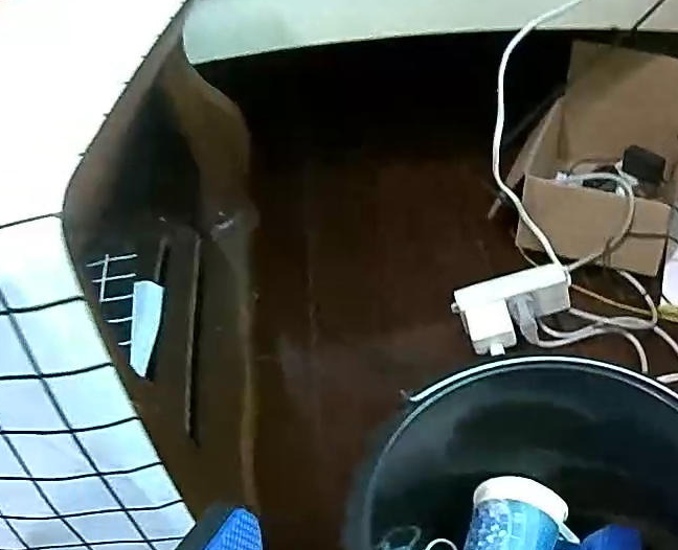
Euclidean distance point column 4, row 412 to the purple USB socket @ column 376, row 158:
Not in the image.
point column 78, row 310 camera range:
258 millimetres.
pixel of the blue-patterned paper cup:
column 511, row 549
the power strip distance from viewpoint:
706 millimetres.
can see the black bucket:
Yes.
point column 448, row 431 distance from lens:
411 millimetres.
